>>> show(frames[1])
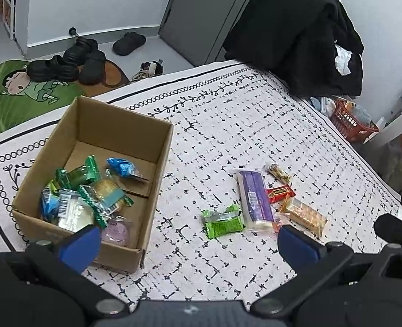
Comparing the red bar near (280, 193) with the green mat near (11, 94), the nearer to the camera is the red bar.
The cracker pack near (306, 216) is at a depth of 45.0 centimetres.
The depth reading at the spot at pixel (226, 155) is 51.6 centimetres.
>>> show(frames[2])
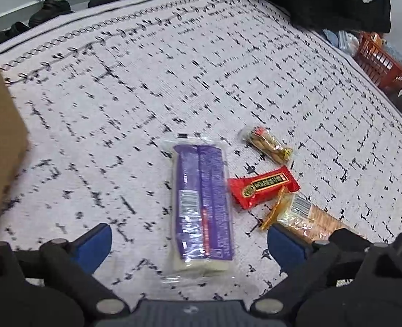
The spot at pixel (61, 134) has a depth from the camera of 23.5 centimetres.
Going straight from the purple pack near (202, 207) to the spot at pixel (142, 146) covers 8.9 centimetres.
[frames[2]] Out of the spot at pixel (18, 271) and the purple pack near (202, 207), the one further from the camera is the purple pack near (202, 207).
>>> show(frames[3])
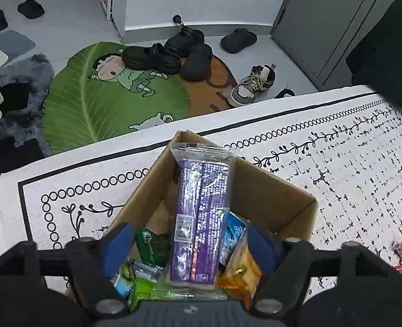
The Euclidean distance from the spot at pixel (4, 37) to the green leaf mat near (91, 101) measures 76.4 centimetres.
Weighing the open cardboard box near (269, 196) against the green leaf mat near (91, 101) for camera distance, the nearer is the open cardboard box.
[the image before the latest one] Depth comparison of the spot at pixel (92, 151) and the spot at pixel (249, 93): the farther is the spot at pixel (249, 93).
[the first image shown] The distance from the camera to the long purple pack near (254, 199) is 43.5 centimetres.
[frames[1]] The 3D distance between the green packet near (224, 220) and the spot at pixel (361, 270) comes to 32.3 centimetres.
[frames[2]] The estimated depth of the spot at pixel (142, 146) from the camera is 25.1 centimetres.
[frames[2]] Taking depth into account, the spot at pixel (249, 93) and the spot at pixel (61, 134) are 22.2 centimetres apart.
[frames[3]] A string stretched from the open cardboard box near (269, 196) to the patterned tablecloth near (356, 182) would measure 22.0 centimetres.
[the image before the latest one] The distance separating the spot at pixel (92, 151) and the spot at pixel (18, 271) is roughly 18.1 centimetres.
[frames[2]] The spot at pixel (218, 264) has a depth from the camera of 18.3 centimetres.
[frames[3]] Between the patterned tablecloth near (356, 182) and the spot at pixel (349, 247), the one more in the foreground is the spot at pixel (349, 247).
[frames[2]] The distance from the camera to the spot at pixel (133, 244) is 20.0 centimetres.
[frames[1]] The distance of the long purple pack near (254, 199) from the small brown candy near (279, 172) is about 11.4 centimetres.
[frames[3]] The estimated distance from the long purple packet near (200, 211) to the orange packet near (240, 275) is 6.8 centimetres.
